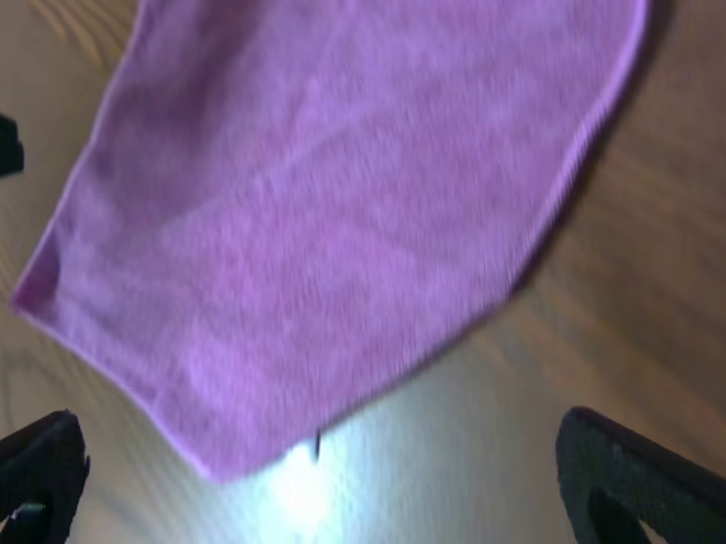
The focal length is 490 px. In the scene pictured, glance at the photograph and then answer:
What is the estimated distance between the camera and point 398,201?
224 millimetres

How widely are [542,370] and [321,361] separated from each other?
93 mm

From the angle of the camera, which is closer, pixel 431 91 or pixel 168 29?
pixel 431 91

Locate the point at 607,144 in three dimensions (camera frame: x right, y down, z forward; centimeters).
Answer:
(9.1, -4.8, 19.3)

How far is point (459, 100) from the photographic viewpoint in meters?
0.219

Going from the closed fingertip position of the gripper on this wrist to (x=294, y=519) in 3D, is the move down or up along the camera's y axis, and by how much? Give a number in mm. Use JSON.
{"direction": "down", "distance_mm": 78}

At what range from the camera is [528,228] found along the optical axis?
0.199 metres

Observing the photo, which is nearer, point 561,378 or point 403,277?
point 561,378

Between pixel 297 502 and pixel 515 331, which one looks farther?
pixel 297 502

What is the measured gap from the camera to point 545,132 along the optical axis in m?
0.202

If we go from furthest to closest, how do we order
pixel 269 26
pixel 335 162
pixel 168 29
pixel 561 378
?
pixel 168 29 > pixel 269 26 > pixel 335 162 > pixel 561 378

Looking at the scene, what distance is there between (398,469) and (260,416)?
0.234 feet

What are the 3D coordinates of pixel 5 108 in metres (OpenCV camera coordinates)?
(-0.307, -0.141, 0.389)

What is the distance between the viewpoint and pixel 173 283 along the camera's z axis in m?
0.272

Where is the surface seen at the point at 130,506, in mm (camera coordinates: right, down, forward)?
(-130, 132, 262)

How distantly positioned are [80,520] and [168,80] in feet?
0.909

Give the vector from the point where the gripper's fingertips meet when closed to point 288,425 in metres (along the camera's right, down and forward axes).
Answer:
(-0.026, 0.038, 0.134)

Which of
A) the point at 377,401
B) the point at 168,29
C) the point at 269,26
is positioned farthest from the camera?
the point at 168,29

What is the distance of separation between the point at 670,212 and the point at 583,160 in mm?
35

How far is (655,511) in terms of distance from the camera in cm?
7.4

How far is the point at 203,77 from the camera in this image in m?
0.289

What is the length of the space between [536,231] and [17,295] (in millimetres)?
339

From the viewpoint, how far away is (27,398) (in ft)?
1.036

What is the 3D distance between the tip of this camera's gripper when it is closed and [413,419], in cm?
11.9

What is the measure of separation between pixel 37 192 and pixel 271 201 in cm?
22.6

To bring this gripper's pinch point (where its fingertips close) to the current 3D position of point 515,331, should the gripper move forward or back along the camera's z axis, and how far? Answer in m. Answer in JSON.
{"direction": "forward", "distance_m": 0.102}

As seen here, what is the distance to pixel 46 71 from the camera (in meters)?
0.370
